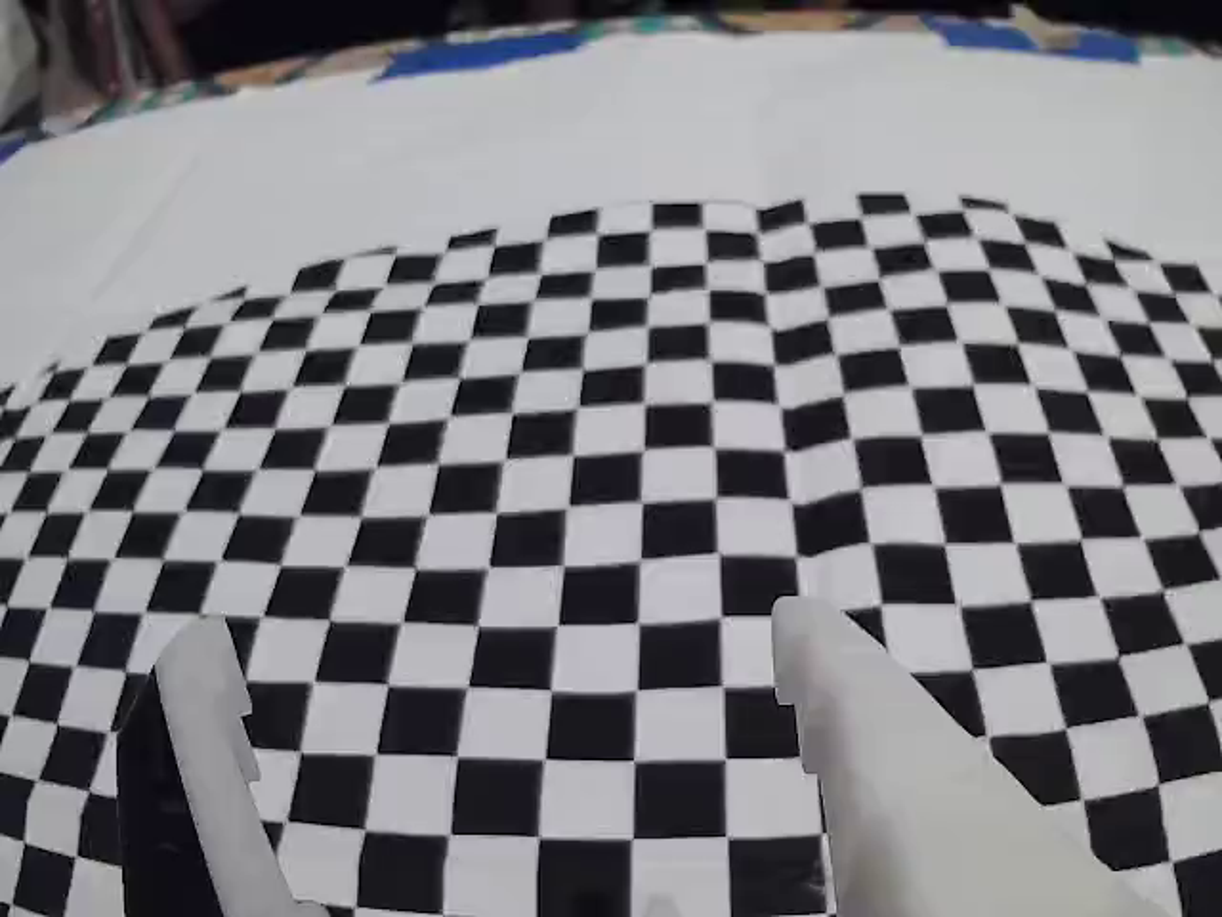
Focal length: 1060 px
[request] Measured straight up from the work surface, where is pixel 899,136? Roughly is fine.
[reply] 0 mm.
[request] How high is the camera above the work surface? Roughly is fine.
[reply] 205 mm.
